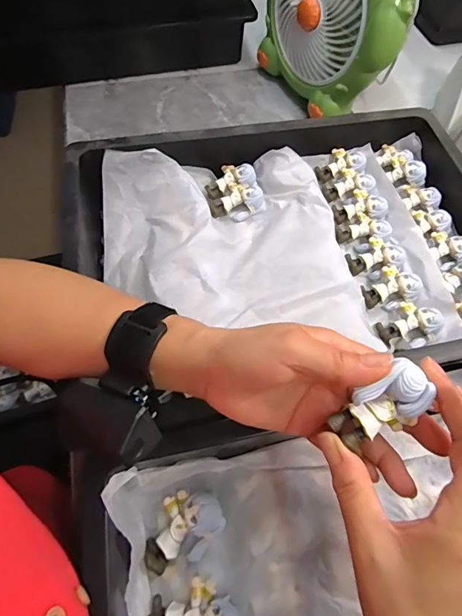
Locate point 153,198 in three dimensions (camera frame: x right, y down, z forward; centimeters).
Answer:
(-8.9, -12.9, 46.4)

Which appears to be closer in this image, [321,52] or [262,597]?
[262,597]

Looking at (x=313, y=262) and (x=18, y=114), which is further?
(x=18, y=114)

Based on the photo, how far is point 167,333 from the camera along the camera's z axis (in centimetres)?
27.9

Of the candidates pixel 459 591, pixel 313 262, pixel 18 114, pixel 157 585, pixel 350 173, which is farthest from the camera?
pixel 18 114

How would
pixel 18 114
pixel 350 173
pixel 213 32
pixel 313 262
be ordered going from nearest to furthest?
pixel 313 262 < pixel 350 173 < pixel 213 32 < pixel 18 114

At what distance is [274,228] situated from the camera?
1.486ft

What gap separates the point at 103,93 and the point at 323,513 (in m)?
0.649

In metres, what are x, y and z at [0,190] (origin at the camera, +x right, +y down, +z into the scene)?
(-0.999, -0.526, 1.771)

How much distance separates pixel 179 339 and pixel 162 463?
12.4 cm

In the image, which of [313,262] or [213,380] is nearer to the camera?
[213,380]

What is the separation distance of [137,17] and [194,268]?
42.1cm

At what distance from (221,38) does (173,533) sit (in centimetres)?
65.0

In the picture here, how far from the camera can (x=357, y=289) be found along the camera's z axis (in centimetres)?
41.4

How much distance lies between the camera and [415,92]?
2.048ft

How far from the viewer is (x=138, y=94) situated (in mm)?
629

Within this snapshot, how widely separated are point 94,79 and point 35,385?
574 millimetres

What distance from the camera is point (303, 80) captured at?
558 millimetres

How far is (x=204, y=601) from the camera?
33.1cm

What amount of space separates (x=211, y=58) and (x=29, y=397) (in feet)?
2.292

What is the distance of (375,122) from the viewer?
472 mm

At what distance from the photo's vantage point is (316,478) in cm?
37.3

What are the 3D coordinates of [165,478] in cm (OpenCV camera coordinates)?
(-5.1, 12.7, 35.4)
